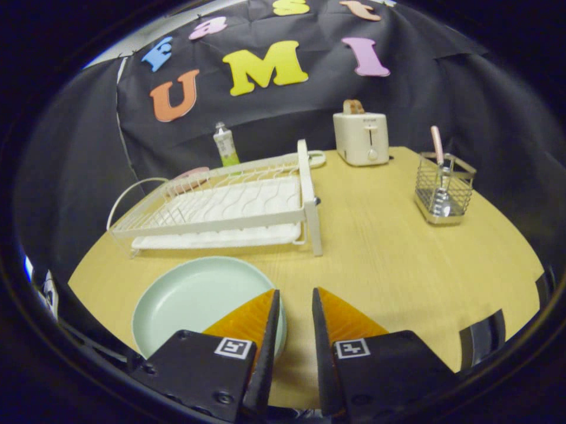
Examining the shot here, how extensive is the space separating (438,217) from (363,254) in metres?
0.14

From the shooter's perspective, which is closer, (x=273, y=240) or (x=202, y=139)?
(x=273, y=240)

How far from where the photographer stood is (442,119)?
546 millimetres

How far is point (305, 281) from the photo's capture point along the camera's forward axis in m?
0.21

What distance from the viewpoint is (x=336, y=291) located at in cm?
18.7

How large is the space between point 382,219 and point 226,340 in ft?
0.98

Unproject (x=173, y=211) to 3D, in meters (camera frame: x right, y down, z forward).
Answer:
(-0.282, -0.004, 0.429)

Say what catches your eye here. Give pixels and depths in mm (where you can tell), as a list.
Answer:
- cream toaster (361,138): 433 mm
- spoon (437,147): 225 mm
- wooden table (389,265): 202 mm
- small green-and-white tube (226,144): 564 mm
- wire basket (444,191)
- white dish rack (224,206): 399 mm

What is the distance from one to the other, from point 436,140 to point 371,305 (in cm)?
31.8

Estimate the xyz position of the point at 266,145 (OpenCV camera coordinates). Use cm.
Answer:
(-8.0, -34.1, 79.8)

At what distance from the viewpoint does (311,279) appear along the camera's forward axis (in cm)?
21.2

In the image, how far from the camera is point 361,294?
6.92 inches

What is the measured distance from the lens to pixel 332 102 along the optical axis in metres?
0.65

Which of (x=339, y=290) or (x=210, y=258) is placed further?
(x=210, y=258)

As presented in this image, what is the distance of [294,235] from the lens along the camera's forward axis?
0.834ft

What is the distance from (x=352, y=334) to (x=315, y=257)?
171 mm

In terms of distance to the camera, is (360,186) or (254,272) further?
(360,186)

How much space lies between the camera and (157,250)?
32.1 cm
